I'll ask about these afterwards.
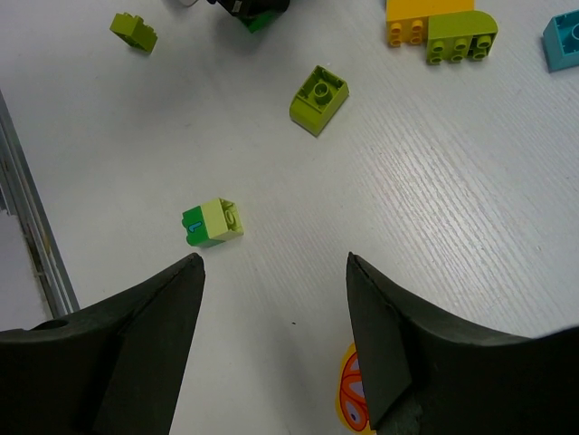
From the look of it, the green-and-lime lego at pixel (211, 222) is 30.5 cm from the camera.
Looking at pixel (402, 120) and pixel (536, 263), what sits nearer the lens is pixel (536, 263).
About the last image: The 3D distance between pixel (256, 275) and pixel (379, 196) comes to 12.8 cm.
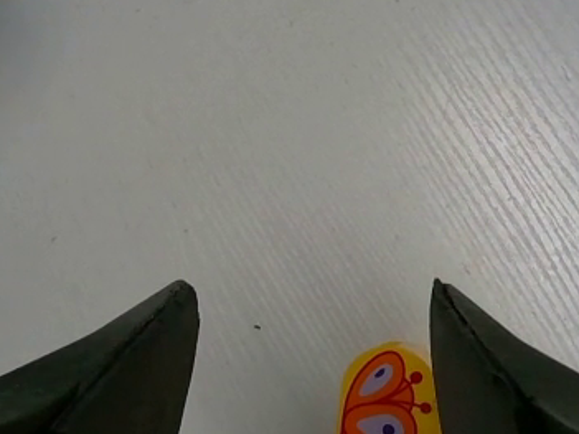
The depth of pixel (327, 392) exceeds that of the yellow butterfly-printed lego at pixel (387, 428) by 4.0 cm.
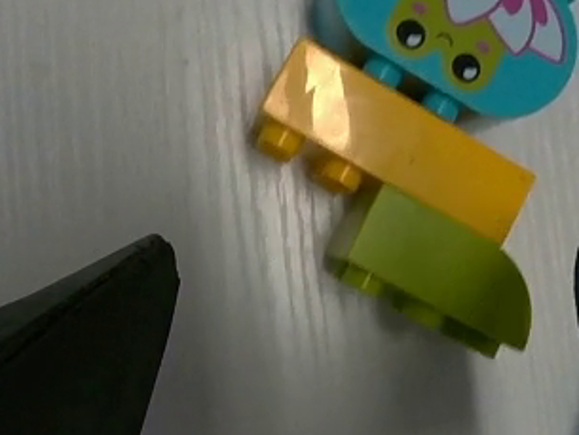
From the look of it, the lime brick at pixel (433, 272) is 16.6 cm from the camera.
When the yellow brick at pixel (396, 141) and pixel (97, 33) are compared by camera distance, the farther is pixel (97, 33).
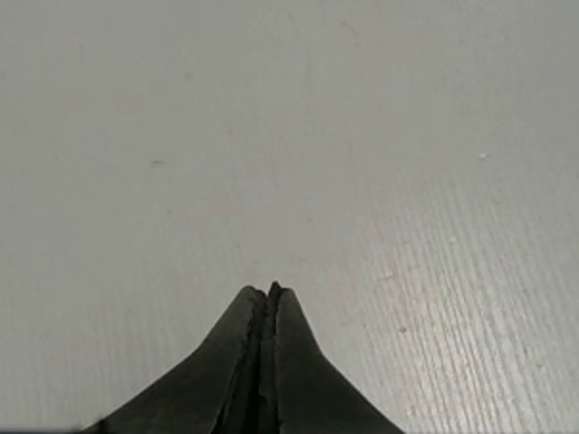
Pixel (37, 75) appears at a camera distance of 38.4 cm.
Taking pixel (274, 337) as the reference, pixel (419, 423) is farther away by 19.3 cm.
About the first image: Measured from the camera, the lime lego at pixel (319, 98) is 29.8 cm away.
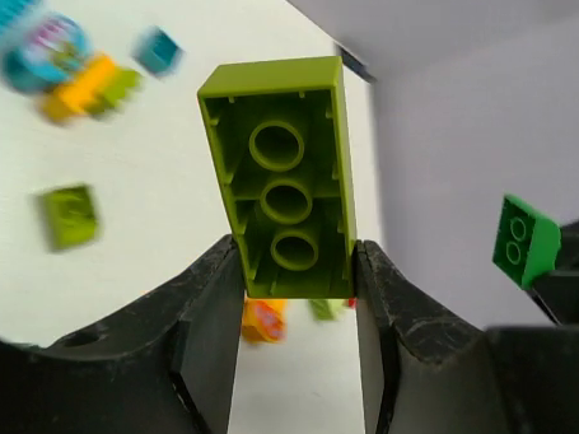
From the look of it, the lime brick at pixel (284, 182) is 12.3 cm from the camera.
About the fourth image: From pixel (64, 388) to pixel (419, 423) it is 15.2 cm.
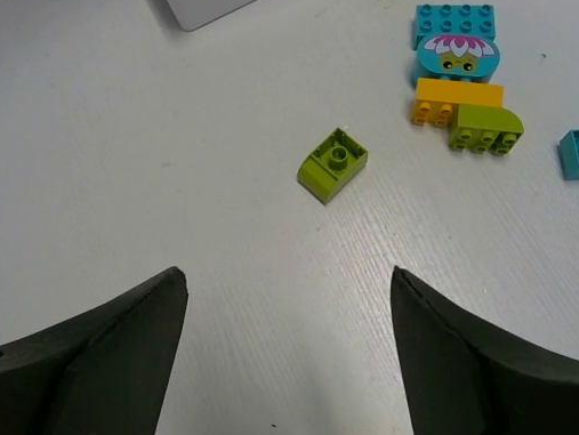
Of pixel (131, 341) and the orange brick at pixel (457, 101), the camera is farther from the orange brick at pixel (457, 101).
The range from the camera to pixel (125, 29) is 43.1 cm.
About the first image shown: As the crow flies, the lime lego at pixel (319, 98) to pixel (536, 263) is 21.0 cm.
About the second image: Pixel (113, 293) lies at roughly 32.0 cm from the camera.
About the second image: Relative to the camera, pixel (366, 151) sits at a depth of 29.2 cm.
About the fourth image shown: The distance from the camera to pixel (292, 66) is 37.3 cm.
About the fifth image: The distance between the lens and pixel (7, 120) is 37.4 cm.
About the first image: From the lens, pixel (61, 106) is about 41.9 cm away.
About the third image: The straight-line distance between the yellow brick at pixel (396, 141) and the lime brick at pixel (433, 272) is 3.1 cm.
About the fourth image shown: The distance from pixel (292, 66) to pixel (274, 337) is 27.5 cm.
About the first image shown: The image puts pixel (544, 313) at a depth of 25.2 cm.
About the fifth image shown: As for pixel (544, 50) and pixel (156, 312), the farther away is pixel (544, 50).
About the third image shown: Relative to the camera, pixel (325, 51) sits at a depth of 16.4 cm.
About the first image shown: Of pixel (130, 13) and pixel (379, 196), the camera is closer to pixel (379, 196).
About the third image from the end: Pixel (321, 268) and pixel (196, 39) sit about 13.7 cm from each other.
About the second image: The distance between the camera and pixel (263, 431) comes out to 29.0 cm.
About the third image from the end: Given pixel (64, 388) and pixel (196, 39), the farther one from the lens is pixel (196, 39).
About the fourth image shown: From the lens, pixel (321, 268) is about 33.5 cm away.
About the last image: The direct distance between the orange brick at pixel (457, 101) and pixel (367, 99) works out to 7.6 cm.
